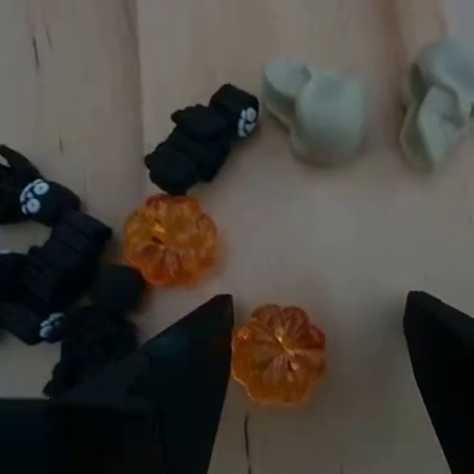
From the end effector fingertips to the orange pumpkin located at x=245, y=354 it is 2 cm.
